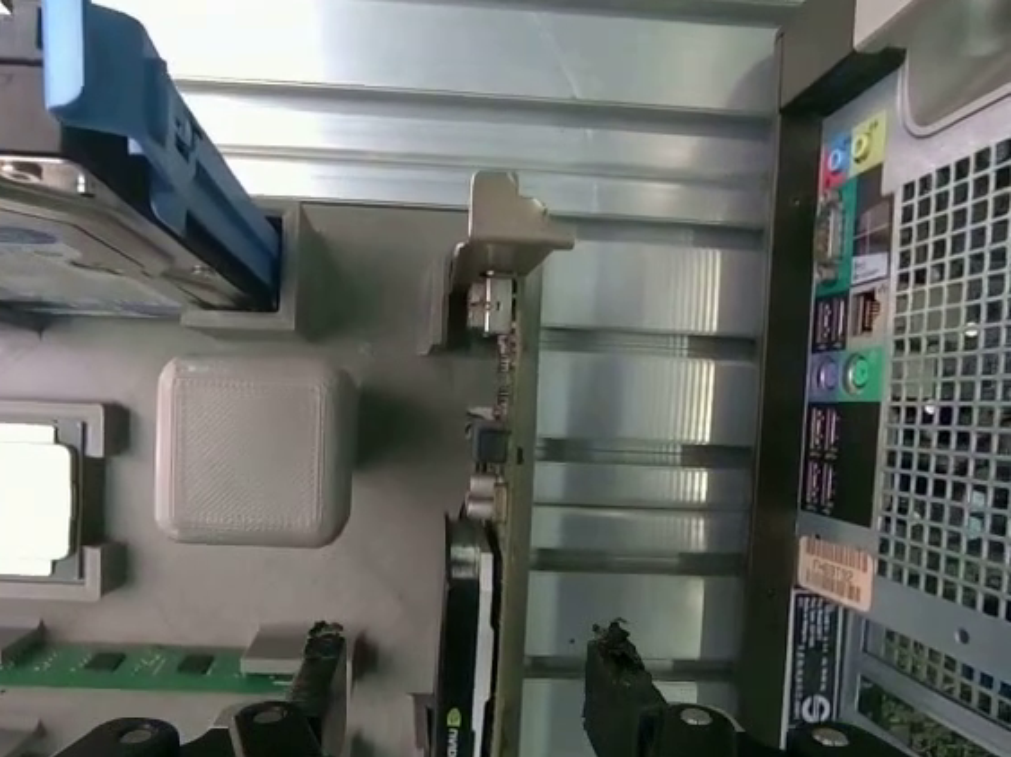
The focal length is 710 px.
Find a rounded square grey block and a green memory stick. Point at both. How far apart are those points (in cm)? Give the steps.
Rounded square grey block: pixel (254, 451), depth ~ 10.6 cm
Green memory stick: pixel (97, 666), depth ~ 22.9 cm
Gap across the image ~ 11.0 cm
Depth gap = 22.9 - 10.6 = 12.3 cm
Total distance = sqrt(gap across the image**2 + depth gap**2) = sqrt(11.0**2 + 12.3**2) = 16.5 cm
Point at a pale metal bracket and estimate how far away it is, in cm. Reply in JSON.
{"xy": [507, 235], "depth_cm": 12.5}
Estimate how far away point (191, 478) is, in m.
0.106
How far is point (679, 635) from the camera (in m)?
0.259
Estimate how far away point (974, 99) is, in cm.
17.7
